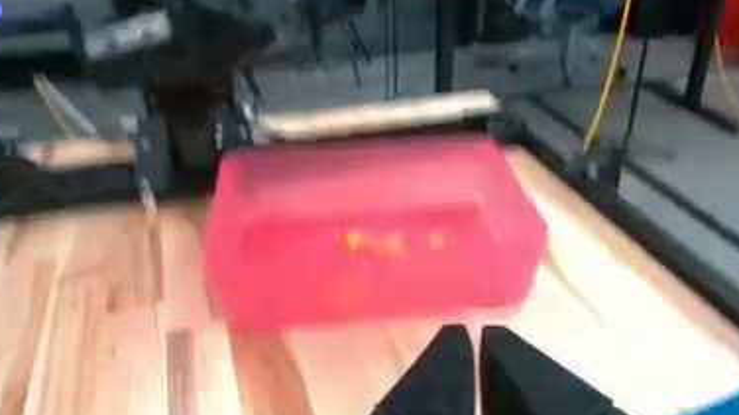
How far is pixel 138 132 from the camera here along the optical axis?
2.512 ft

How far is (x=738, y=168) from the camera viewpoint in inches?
101.68

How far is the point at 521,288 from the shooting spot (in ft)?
1.590

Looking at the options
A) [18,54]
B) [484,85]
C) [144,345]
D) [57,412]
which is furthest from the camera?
[484,85]

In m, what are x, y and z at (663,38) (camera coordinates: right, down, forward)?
(1.839, -1.057, 3.889)

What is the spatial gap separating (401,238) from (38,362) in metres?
0.302

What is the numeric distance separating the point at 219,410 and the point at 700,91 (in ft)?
10.935

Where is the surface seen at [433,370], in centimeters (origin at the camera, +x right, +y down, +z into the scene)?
(0.9, 2.2, 8.4)

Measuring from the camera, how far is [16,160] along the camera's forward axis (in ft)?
2.046

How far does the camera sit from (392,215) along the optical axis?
0.625 metres

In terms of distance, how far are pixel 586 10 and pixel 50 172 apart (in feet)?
11.082

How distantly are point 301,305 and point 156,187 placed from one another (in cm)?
25.9

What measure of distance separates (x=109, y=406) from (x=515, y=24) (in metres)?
3.635

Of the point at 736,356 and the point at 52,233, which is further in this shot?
the point at 52,233

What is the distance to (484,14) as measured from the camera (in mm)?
3673

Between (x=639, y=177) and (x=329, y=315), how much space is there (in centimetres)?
233.5

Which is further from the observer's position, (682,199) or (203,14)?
(682,199)

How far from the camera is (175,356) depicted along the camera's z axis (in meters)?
0.461

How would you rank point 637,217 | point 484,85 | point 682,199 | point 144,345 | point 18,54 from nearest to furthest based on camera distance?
point 144,345 → point 637,217 → point 18,54 → point 682,199 → point 484,85

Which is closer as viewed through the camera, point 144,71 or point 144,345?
point 144,71

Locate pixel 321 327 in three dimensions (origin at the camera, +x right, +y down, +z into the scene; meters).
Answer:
(-0.035, 0.091, 0.482)

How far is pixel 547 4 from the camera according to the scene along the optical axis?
3.424m

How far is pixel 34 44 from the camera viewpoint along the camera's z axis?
0.955 m
